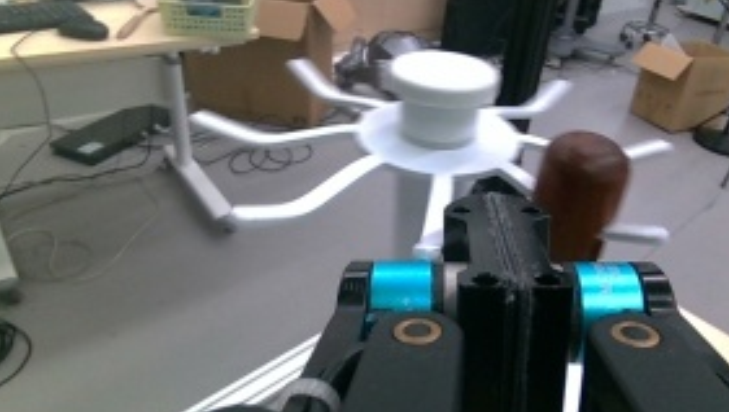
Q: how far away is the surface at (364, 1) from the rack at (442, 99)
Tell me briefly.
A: Roughly 307 cm.
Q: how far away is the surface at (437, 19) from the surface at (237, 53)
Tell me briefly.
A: Roughly 157 cm.
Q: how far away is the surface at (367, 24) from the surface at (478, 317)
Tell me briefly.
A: Roughly 317 cm.
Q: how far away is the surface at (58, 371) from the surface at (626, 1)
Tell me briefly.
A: Roughly 468 cm.
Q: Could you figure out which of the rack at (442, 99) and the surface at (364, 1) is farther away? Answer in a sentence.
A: That's the surface at (364, 1).
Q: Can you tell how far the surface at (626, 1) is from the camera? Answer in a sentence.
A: The depth is 443 cm.
